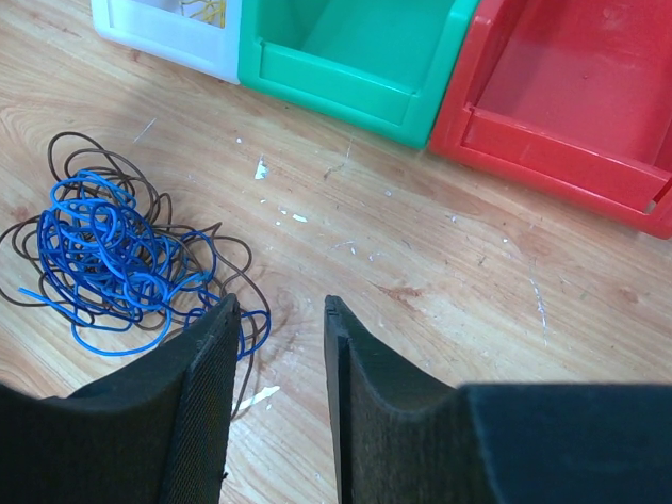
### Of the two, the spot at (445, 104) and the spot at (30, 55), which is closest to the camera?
the spot at (445, 104)

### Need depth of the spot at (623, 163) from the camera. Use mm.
roughly 214 millimeters

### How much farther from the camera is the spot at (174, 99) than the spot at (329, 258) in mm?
roughly 47 millimeters

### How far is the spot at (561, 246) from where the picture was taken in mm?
roughly 252 millimeters

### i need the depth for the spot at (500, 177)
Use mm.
roughly 241 millimeters

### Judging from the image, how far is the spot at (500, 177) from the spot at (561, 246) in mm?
roughly 51 millimeters

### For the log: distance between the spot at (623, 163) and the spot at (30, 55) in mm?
roughly 411 millimeters

